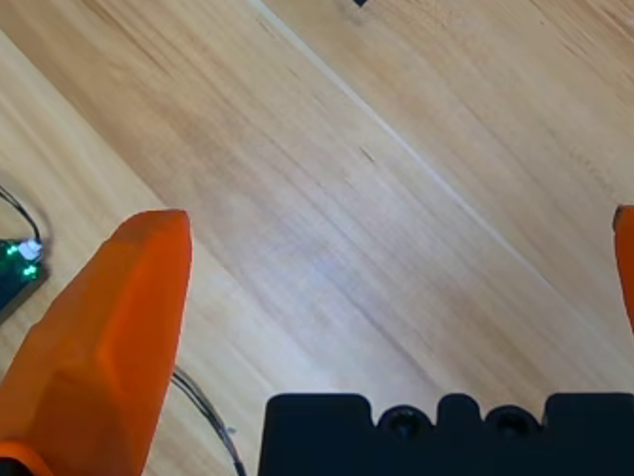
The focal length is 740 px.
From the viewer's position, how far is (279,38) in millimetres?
314

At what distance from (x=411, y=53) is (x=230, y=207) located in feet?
0.33

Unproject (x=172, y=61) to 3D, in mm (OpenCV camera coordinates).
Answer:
(-63, -77, 323)

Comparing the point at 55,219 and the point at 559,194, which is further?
the point at 55,219

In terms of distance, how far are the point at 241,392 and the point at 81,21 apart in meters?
0.18

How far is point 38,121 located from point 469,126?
19.0 cm

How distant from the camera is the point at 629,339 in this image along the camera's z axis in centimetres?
28.8

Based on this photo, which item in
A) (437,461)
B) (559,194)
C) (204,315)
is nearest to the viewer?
(437,461)

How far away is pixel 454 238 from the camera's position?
0.30 meters

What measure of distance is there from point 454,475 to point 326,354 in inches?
9.34

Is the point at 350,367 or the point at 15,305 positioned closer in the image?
the point at 350,367

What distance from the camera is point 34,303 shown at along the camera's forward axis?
1.101ft

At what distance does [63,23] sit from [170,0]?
0.05 m

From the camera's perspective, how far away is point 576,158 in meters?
0.29

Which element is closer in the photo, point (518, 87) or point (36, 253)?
point (518, 87)

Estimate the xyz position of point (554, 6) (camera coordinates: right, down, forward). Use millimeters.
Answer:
(98, -95, 292)

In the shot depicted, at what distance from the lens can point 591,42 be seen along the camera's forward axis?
0.29 meters

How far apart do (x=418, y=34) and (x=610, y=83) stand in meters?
0.08

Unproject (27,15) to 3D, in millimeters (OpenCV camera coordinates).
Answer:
(-130, -100, 337)

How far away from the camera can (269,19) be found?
315 millimetres

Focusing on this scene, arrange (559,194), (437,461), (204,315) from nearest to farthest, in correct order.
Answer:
(437,461) → (559,194) → (204,315)

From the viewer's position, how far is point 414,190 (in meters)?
0.30

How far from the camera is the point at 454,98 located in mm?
300
